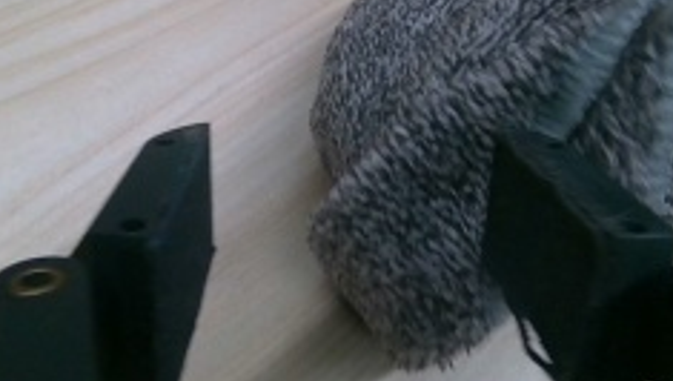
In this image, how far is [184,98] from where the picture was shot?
172 millimetres

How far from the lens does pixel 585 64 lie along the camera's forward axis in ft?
0.37

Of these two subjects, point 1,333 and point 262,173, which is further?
point 262,173

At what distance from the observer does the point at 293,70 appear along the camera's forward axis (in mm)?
187

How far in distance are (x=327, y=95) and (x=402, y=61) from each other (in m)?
0.03

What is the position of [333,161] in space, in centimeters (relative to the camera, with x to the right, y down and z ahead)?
(-0.1, -0.7, 15.0)

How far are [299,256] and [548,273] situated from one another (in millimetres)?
85

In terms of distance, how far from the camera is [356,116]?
0.436 ft

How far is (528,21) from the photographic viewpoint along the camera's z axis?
119 millimetres

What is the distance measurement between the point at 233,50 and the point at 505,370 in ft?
0.38

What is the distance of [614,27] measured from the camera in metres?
0.11

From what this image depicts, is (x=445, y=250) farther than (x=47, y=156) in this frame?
No

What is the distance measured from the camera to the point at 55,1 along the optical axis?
0.573 ft

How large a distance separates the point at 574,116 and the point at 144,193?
68 mm

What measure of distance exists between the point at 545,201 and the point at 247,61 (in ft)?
0.40

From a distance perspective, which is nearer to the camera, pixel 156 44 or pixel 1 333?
pixel 1 333

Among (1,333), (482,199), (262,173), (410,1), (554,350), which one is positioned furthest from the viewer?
(262,173)

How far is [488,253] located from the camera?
102mm

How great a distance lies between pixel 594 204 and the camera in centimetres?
7.8

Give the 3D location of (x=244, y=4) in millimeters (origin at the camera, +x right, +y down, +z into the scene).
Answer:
(-30, -60, 194)

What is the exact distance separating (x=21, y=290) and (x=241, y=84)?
0.395 feet

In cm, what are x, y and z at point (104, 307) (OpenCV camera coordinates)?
(-2.8, 1.4, 7.4)

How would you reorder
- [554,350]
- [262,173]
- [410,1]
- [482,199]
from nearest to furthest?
1. [554,350]
2. [482,199]
3. [410,1]
4. [262,173]
